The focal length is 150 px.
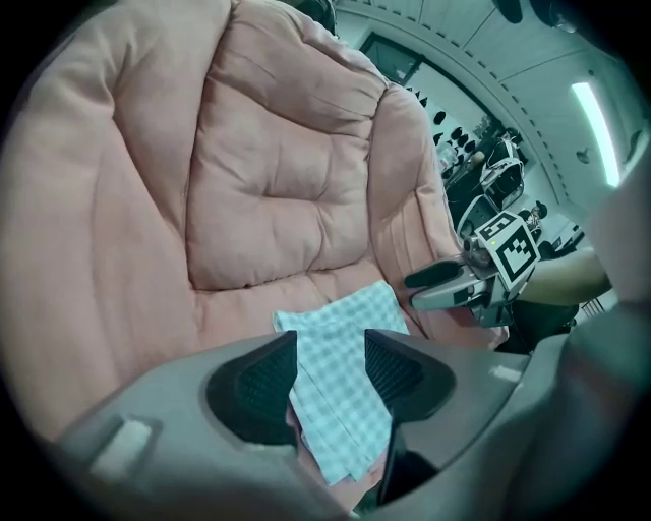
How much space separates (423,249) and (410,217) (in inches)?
3.10

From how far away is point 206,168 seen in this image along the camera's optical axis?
0.146 meters

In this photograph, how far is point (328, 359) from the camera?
0.212m

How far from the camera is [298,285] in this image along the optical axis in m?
0.290

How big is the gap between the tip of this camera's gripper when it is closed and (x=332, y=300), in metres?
0.192

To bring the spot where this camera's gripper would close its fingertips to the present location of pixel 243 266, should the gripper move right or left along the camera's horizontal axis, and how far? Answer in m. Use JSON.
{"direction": "left", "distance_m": 0.130}

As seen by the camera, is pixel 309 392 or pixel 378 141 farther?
pixel 378 141

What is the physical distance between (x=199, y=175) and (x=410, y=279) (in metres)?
0.355

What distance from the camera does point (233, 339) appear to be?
0.505 ft

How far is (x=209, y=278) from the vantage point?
6.59 inches

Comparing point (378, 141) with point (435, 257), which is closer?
point (435, 257)

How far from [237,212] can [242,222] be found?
0.016m

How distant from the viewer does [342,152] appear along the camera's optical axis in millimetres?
282

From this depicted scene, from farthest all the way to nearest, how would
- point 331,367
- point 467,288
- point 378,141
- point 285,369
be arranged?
point 378,141 → point 331,367 → point 467,288 → point 285,369

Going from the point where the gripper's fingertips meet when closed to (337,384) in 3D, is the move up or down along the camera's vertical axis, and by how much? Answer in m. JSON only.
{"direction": "down", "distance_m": 0.132}

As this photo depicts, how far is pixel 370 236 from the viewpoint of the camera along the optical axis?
36.1 cm

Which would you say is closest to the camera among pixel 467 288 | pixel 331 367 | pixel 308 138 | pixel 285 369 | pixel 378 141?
pixel 285 369

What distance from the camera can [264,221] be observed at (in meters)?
0.229

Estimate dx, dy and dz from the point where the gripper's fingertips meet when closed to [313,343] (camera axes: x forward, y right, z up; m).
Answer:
(0.113, -0.031, -0.088)

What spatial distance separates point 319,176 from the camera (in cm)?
27.5

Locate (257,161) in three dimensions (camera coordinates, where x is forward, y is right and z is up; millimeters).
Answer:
(193, -104, 137)

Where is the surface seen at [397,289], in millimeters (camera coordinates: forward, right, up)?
(315, 150, -77)

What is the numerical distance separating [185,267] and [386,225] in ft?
1.213

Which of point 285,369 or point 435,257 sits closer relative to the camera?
point 285,369

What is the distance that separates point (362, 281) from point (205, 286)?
28.4 cm

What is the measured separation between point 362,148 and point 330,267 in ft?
0.928

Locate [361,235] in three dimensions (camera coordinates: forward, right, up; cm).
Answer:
(34.1, 7.5, 4.3)
